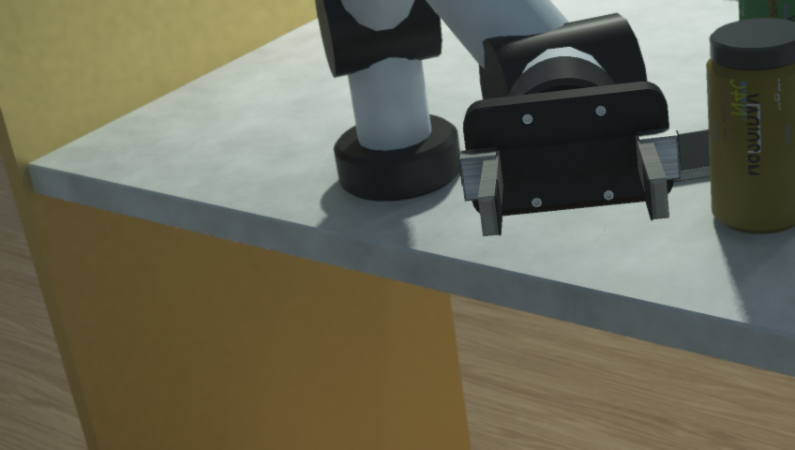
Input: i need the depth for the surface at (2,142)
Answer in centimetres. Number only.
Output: 116.4
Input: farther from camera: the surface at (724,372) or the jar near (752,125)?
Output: surface at (724,372)
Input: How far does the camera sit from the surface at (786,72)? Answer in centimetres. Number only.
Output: 81.9
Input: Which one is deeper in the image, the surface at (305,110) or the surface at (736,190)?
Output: surface at (305,110)
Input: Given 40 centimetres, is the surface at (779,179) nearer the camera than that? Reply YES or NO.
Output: NO.
